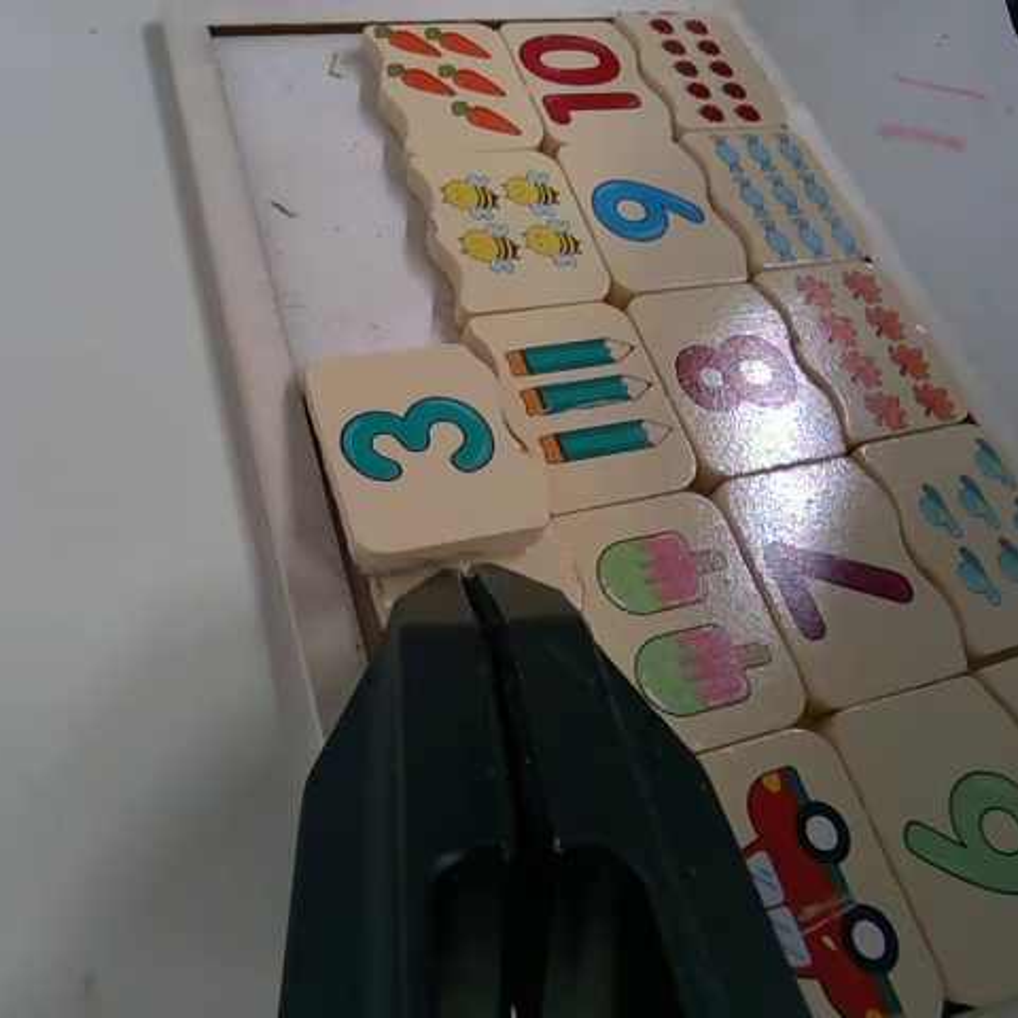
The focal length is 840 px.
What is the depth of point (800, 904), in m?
0.101
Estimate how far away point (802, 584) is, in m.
0.121
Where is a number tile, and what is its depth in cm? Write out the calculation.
Location: (429, 476)
Opposite edges: (325, 470), (514, 439)
Size in pixels = √((514 − 325)² + (470 − 439)²) = 192 px
Actual size ≈ 2.8 cm
Depth = focal length × actual size / size in pixels = 840 × 2.8 / 192 = 12.2 cm
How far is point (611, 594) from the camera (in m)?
0.116
